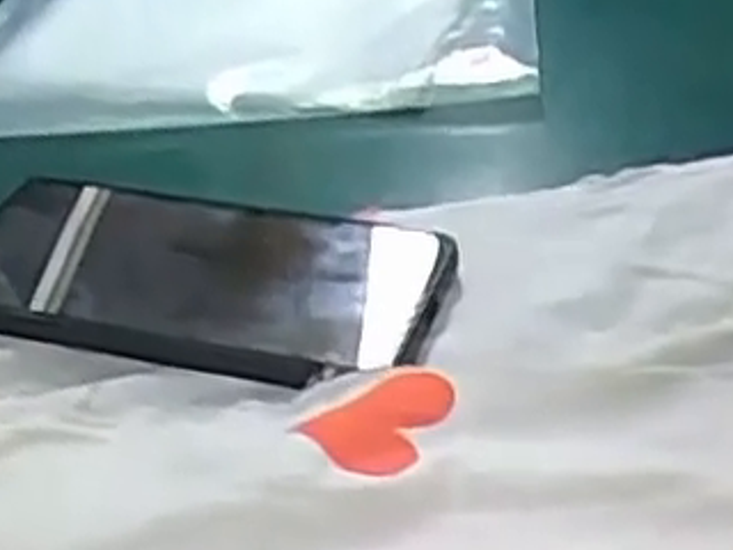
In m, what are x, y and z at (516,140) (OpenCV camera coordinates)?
(0.058, -0.052, 0.569)

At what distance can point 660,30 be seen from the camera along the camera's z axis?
63.0 cm

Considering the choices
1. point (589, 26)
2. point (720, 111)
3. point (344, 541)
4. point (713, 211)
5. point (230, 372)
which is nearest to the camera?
point (344, 541)

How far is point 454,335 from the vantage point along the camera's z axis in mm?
447

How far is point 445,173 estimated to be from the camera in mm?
579

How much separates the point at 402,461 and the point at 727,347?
0.102m

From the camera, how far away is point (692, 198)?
498mm

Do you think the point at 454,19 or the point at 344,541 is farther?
the point at 454,19

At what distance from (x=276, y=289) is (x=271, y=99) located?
6.09 inches

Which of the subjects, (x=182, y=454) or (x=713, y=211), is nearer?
(x=182, y=454)

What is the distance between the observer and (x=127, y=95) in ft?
1.998

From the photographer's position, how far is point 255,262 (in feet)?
1.557

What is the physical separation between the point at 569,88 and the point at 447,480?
238 millimetres

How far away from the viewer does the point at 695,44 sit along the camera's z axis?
621 millimetres

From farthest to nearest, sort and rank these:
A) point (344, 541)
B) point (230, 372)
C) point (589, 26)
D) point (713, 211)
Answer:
point (589, 26) > point (713, 211) > point (230, 372) > point (344, 541)

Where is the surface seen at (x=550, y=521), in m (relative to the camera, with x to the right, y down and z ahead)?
(0.047, 0.063, 0.379)

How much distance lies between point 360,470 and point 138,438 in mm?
71

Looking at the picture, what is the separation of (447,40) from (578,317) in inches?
7.22

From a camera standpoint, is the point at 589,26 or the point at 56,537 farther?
the point at 589,26

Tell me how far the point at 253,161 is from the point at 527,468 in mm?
239

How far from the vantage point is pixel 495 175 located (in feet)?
1.888

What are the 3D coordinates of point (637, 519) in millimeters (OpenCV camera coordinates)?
(69, 62, 376)

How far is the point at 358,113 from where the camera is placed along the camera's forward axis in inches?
22.79
